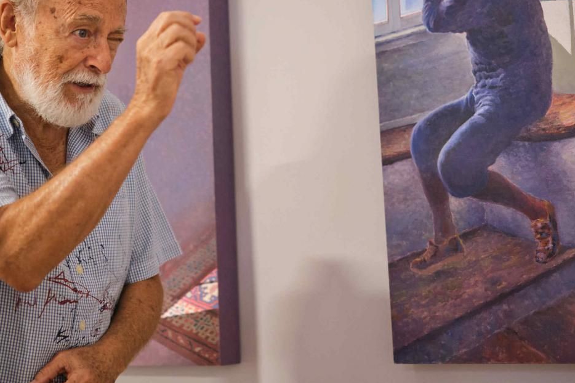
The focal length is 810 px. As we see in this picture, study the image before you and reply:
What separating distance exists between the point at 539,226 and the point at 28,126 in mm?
1007

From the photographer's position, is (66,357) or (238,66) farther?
(238,66)

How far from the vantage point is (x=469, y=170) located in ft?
5.64

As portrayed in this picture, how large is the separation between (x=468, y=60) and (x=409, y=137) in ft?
0.70

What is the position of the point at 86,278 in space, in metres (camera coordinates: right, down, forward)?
(-0.35, 0.15, 1.43)

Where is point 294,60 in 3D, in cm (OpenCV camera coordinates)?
(2, -33, 201)

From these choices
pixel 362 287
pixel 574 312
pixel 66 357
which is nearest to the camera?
pixel 66 357

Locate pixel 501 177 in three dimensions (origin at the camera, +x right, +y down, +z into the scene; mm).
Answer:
(447, -30, 1680)

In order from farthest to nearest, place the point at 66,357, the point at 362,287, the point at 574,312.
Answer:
the point at 362,287, the point at 574,312, the point at 66,357

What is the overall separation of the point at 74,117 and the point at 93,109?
41 mm

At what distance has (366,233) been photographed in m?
1.88

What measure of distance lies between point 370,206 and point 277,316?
1.22 ft

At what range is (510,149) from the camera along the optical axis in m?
1.67

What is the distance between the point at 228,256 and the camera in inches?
80.7

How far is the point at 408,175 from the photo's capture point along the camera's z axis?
1.79 meters

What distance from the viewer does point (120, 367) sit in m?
1.43

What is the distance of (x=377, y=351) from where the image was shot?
72.9 inches

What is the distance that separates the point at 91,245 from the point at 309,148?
687mm

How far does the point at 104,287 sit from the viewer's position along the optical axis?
57.8 inches

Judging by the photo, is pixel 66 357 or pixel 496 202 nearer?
pixel 66 357

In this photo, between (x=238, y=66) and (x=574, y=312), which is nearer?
(x=574, y=312)

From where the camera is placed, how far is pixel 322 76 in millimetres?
1963

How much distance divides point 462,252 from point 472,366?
244 mm
